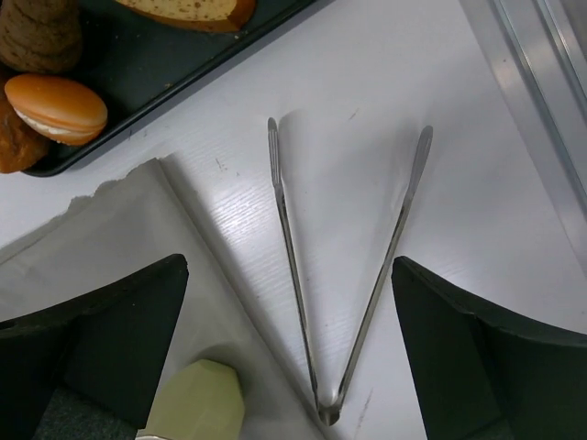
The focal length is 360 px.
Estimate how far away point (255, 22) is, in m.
0.293
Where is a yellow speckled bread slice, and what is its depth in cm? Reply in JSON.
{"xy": [208, 16], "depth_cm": 27.5}
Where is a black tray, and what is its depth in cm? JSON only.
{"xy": [141, 63], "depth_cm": 30.9}
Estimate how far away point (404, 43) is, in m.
0.287
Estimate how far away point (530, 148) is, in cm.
29.0
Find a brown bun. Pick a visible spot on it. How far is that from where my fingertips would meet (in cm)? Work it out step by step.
Where the fingertips would meet: at (287, 263), depth ≈ 14.9 cm
Brown bun: at (56, 103), depth ≈ 27.0 cm
Forward = object depth − fingertip depth = 27.0 − 14.9 = 12.1 cm
Right of the fingertips ≈ -18.0 cm
Down from the fingertips ≈ -10.6 cm
Distance = √(forward² + right² + down²) = √(12.1² + (-18.0)² + (-10.6)²) = 24.1 cm
